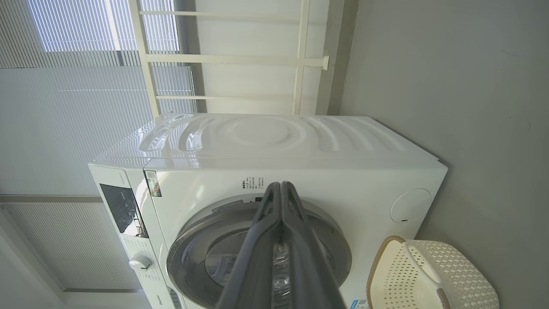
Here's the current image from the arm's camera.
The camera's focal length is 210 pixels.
Check whether the distance from the camera to the point at <373, 80> is below 0.3 meters. Reply YES or NO.
NO
Which has the lower depth value, the point at <221, 71> or the point at <456, 259>? Reply in plain English.
Closer: the point at <456, 259>
How distant is the point at <456, 259> from the point at <52, 103>? No need to be exact. Reply in plain English.
It comes to 1.84 meters.
